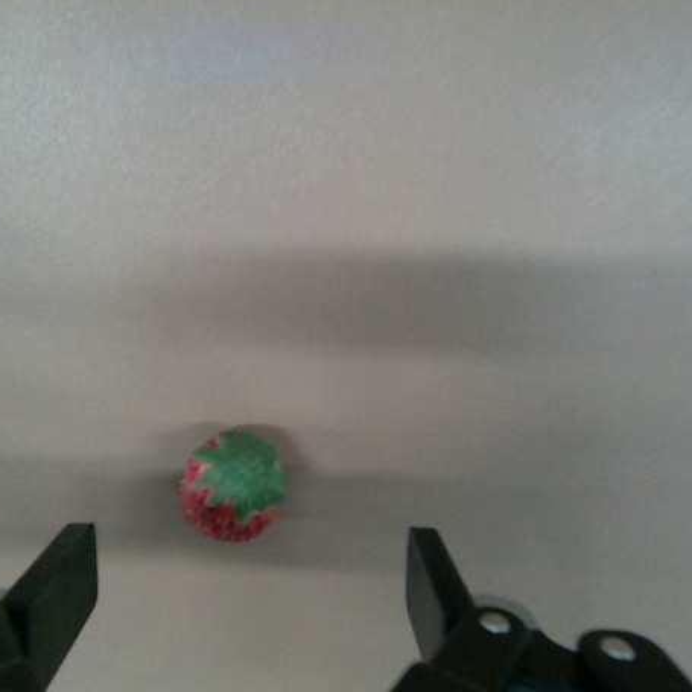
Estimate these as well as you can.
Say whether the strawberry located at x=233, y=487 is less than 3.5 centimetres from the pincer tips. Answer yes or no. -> yes
